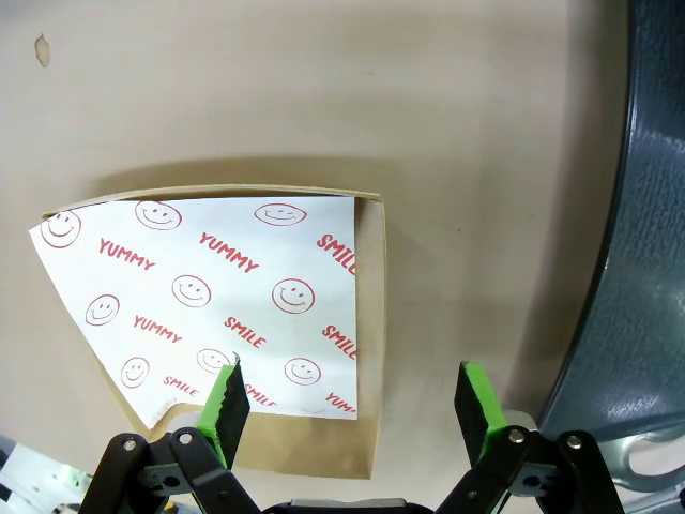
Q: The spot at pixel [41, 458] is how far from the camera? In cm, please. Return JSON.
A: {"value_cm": 43.5}
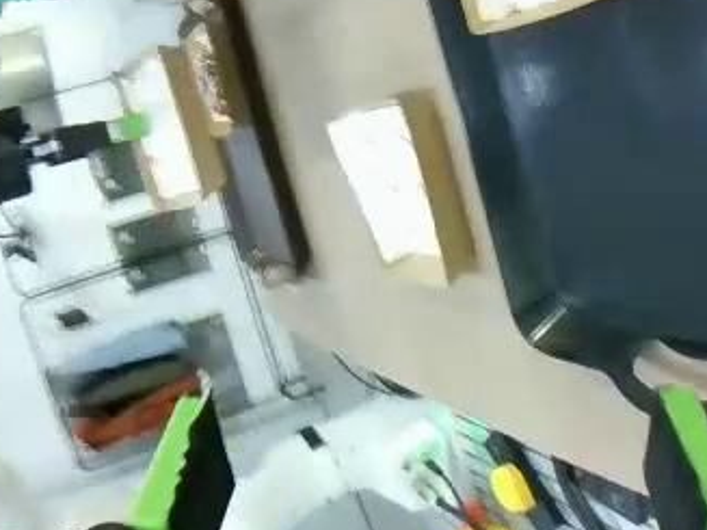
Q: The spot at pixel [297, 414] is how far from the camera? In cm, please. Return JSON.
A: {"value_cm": 449.8}
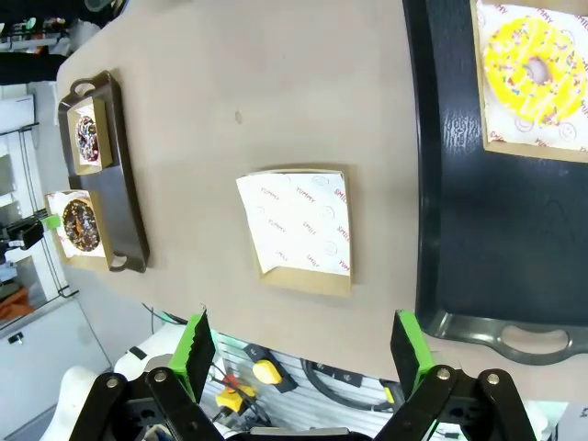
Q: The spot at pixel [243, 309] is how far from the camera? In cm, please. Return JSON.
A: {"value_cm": 51.6}
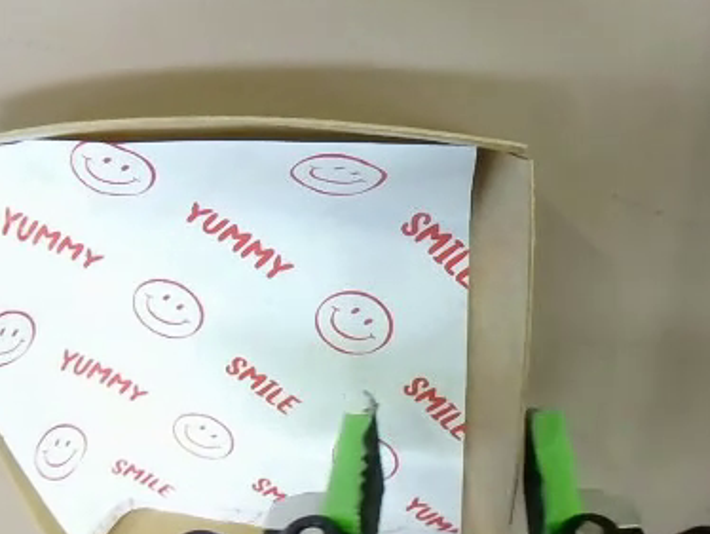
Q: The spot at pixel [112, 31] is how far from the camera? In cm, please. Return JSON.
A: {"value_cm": 13.8}
